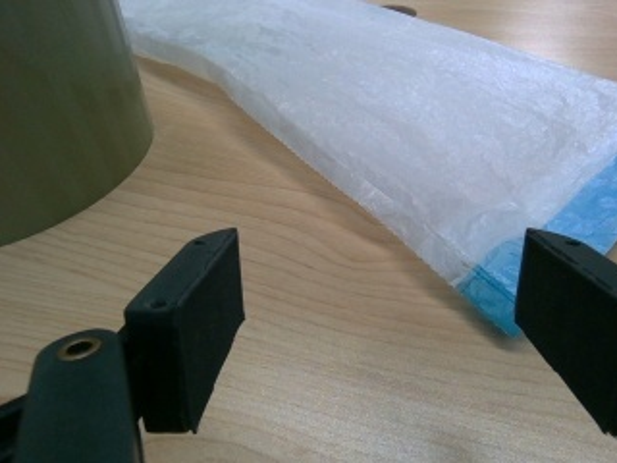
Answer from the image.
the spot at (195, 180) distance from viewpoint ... 23.4 cm
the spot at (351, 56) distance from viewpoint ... 33.3 cm
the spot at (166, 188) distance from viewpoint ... 23.1 cm
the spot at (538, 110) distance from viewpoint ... 25.6 cm
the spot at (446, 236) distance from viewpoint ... 18.5 cm
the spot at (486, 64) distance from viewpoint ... 30.7 cm
